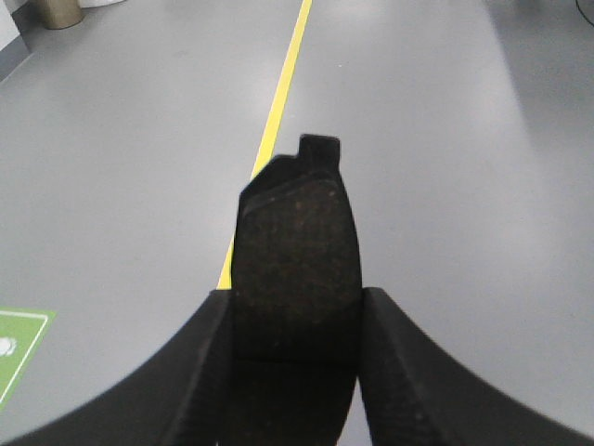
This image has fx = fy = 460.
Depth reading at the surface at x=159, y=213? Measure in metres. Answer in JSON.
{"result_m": 1.60}
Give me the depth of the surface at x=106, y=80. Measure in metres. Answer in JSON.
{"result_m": 2.33}
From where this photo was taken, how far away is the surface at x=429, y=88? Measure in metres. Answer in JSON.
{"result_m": 2.08}
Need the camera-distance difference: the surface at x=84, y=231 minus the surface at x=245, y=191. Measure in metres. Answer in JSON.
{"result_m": 1.44}
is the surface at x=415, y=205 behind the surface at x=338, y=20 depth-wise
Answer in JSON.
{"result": false}
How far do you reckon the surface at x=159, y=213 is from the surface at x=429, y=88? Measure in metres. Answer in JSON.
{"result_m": 1.30}
